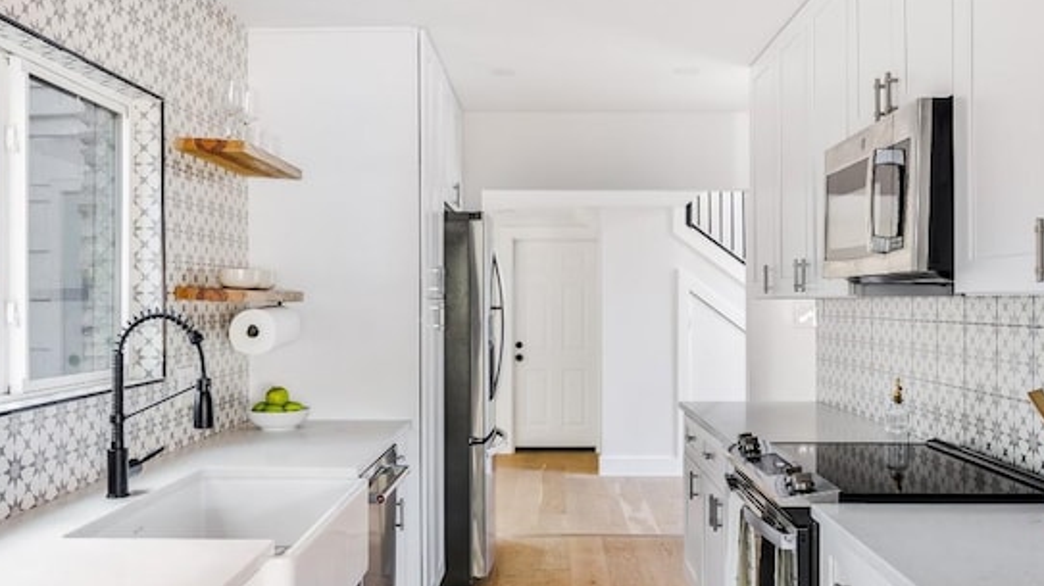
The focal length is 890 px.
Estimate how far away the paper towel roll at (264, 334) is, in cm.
315.0
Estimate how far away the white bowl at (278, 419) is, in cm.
333.0
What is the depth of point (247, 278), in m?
3.10
